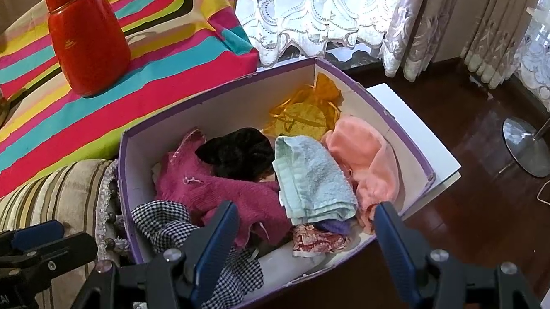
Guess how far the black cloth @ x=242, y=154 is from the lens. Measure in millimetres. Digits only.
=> 299
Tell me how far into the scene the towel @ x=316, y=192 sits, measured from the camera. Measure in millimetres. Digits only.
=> 264
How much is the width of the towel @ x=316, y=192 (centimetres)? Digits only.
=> 7.4
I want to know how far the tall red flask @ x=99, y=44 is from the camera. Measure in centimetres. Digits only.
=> 28.0
